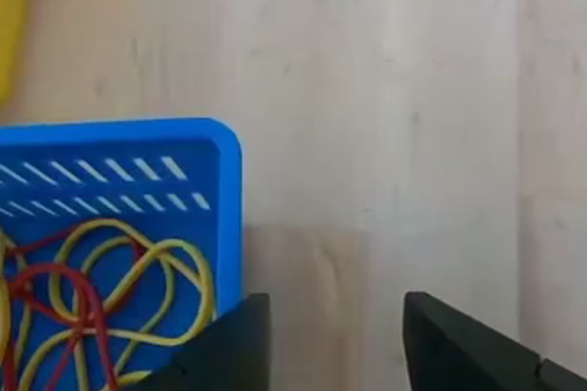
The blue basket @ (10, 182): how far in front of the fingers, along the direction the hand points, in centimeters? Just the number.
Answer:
4.4
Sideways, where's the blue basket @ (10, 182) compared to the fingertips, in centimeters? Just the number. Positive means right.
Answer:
-8.8
